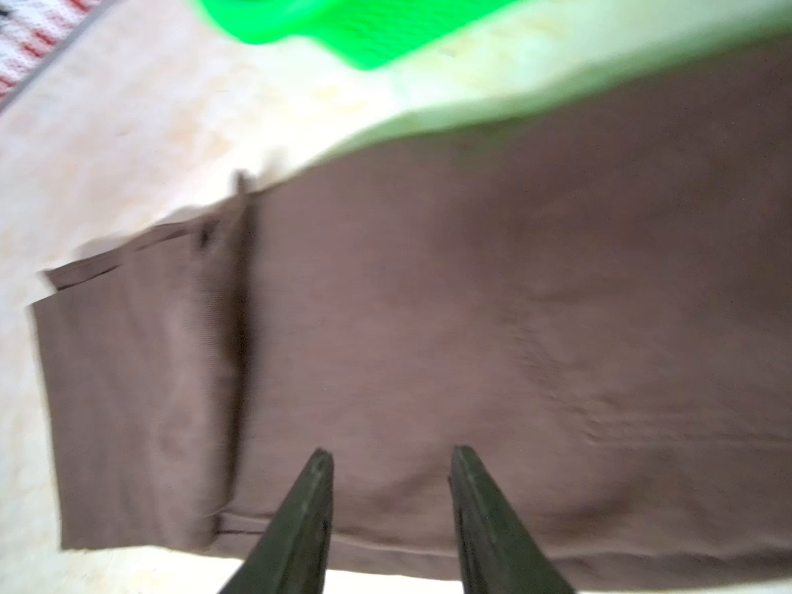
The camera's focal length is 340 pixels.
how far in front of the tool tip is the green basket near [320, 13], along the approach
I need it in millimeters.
around 111 millimeters
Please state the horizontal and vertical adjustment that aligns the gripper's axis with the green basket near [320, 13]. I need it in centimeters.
left 2.9 centimeters, up 12.0 centimeters
